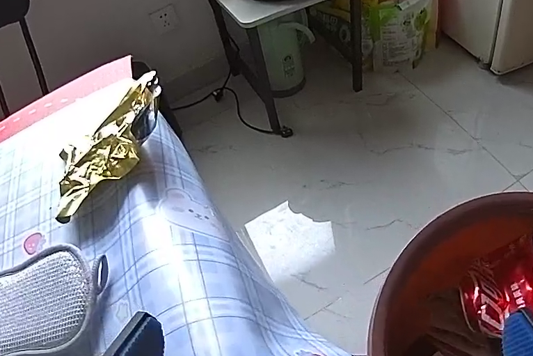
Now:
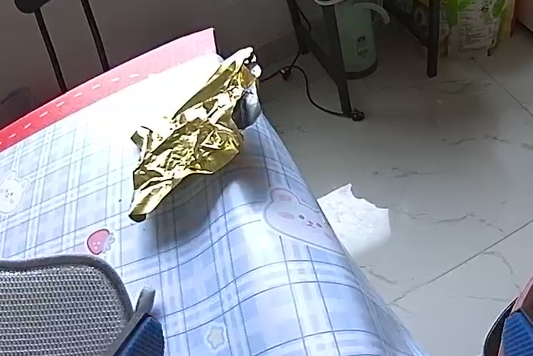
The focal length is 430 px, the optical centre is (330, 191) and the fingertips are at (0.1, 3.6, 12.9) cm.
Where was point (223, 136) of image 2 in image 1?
[126, 147]
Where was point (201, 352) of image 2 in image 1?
[111, 325]
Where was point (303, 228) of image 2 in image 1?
[191, 219]
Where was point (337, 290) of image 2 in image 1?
[215, 266]
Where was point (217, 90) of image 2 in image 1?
[126, 109]
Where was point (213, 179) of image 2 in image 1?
[122, 183]
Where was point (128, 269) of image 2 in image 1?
[56, 264]
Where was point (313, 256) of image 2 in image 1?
[197, 241]
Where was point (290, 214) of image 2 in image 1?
[181, 208]
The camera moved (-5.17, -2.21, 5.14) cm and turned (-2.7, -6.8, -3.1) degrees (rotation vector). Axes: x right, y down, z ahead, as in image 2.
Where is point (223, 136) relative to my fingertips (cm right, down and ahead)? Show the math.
Same point in image 1: (126, 147)
Lens distortion: too large to triangulate
Depth by eye: about 28.7 cm
Right of the camera: about -7.4 cm
Down from the camera: about -3.8 cm
Offset = (right, down, depth) - fingertips = (-7.4, -3.8, 28.7) - (0.1, 3.6, 12.9) = (-7.5, -7.4, 15.8) cm
Is that point where the fingertips would close? no
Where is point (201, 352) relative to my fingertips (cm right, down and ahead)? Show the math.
Same point in image 1: (111, 325)
Lens distortion: too large to triangulate
Depth by eye: about 24.7 cm
Right of the camera: about -8.1 cm
Down from the camera: about 10.1 cm
Offset = (right, down, depth) - fingertips = (-8.1, 10.1, 24.7) - (0.1, 3.6, 12.9) = (-8.2, 6.5, 11.8) cm
Is that point where the fingertips would close? no
